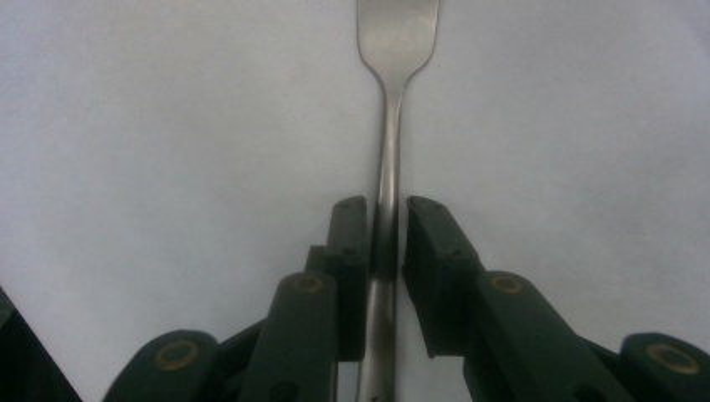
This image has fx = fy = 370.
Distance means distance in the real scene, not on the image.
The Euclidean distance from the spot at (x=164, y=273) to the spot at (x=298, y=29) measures 8.8 cm.
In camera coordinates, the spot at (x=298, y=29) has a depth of 11.2 cm.
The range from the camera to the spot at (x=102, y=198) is 11.7 cm.
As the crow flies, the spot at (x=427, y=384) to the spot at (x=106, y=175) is 12.2 cm.
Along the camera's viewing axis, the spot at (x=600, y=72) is 10.7 cm out.
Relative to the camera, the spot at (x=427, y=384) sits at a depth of 11.4 cm.
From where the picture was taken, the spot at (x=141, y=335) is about 11.8 cm away.
